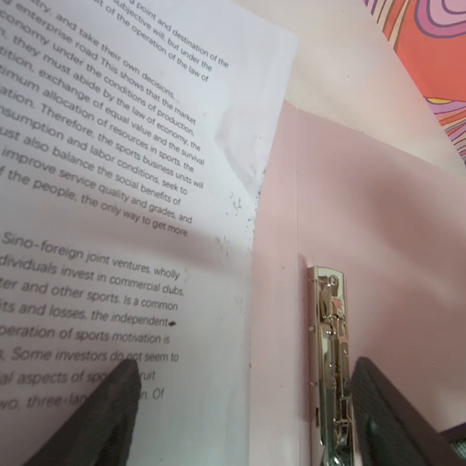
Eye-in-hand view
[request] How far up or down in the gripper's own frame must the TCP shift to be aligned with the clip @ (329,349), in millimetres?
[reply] Down: 54mm
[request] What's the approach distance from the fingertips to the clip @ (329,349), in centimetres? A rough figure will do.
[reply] 6cm
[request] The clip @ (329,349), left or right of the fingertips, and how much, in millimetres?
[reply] Right: 52mm
